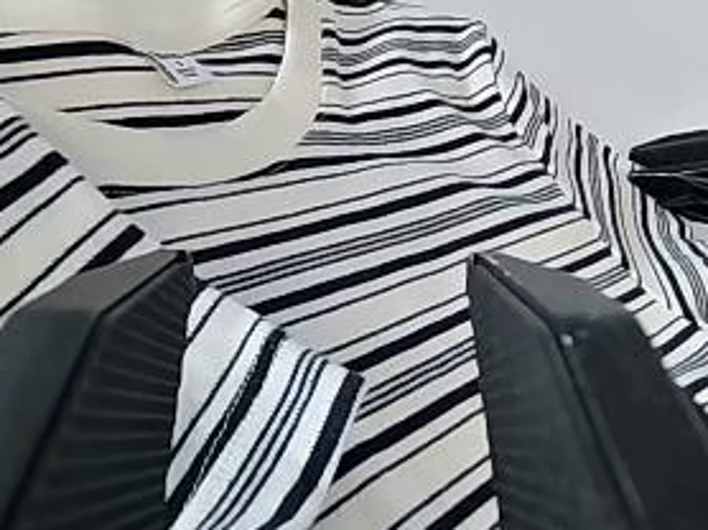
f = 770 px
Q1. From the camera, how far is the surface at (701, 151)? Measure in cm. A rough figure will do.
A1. 33 cm.

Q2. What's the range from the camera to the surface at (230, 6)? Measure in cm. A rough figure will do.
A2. 24 cm.

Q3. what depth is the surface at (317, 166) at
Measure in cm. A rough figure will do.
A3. 23 cm.

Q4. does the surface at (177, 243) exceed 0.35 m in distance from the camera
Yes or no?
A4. No.

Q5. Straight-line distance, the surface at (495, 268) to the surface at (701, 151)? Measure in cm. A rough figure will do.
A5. 28 cm.

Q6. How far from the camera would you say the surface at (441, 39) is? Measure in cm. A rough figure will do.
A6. 32 cm.

